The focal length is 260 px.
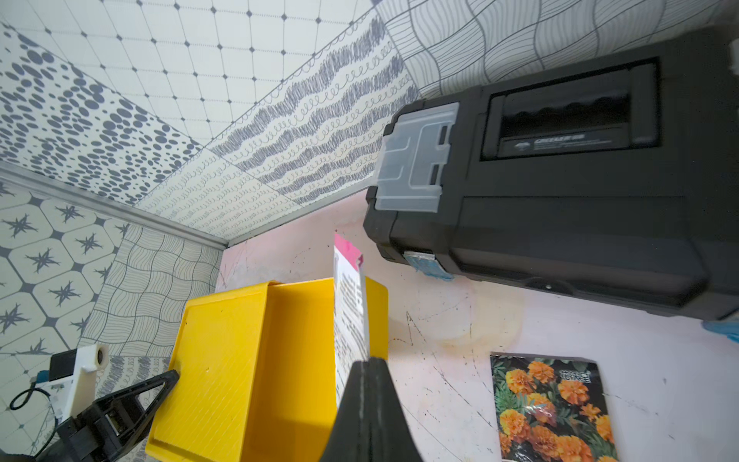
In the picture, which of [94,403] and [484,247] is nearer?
[484,247]

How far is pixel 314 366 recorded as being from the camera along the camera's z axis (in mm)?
300

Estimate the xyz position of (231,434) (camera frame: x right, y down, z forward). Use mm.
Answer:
(-138, 199, 266)

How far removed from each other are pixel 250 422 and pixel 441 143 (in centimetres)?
34.2

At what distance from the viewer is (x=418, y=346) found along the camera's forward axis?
0.407 m

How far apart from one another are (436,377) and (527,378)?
0.116 meters

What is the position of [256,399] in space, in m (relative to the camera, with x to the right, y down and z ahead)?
(-0.115, 0.169, 0.273)

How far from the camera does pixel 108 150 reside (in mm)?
532

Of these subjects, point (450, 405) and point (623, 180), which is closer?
point (623, 180)

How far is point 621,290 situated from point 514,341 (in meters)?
0.153

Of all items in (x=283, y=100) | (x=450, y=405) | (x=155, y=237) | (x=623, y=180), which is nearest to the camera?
(x=623, y=180)

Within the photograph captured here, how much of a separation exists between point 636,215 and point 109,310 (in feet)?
3.180

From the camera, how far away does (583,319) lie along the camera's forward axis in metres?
0.310

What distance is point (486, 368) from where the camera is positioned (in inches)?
13.66

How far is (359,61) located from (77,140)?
22.63 inches

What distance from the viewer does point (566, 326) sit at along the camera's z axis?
1.037 feet

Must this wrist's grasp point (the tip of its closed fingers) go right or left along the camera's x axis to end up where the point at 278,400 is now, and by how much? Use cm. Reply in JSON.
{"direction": "left", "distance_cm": 10.0}

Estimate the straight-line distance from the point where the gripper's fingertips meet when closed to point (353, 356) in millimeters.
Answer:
10

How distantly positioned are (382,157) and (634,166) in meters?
0.238

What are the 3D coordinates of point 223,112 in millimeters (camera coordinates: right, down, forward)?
(-253, -189, 461)

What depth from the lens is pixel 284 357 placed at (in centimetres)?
31.1

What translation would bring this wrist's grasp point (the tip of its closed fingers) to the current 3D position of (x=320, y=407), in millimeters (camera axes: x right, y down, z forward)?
(-50, 133, 188)

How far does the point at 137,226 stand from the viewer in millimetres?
731

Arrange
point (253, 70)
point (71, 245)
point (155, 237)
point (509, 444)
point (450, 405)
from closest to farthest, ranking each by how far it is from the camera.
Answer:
point (509, 444), point (450, 405), point (253, 70), point (71, 245), point (155, 237)

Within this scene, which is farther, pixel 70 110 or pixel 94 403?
pixel 70 110

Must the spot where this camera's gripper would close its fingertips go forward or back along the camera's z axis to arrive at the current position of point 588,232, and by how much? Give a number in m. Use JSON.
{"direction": "forward", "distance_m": 0.098}

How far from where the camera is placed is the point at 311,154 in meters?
0.552
